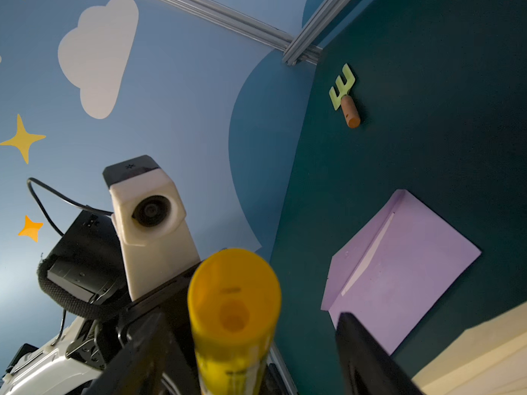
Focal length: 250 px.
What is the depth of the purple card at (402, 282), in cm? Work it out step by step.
Actual span ≈ 13.0 cm
Opposite edges: (352, 238), (430, 308)
Span in pixels = sqrt((430 - 352)^2 + (308 - 238)^2) = 105 px
Distance from the camera = focal length * actual span / span in pixels = 250 * 13.0 / 105 = 31.0 cm
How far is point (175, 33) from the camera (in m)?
0.65
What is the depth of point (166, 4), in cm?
64.7
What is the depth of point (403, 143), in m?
0.35
